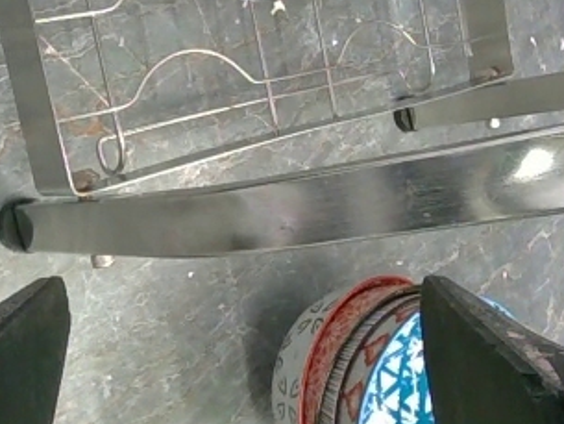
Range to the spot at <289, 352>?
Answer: Approximately 35.7 cm.
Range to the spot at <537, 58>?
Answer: Approximately 57.7 cm.
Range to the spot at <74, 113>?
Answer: Approximately 31.8 cm.
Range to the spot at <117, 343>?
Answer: Approximately 33.3 cm.
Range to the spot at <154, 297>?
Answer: Approximately 34.6 cm.
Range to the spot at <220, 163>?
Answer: Approximately 37.2 cm.
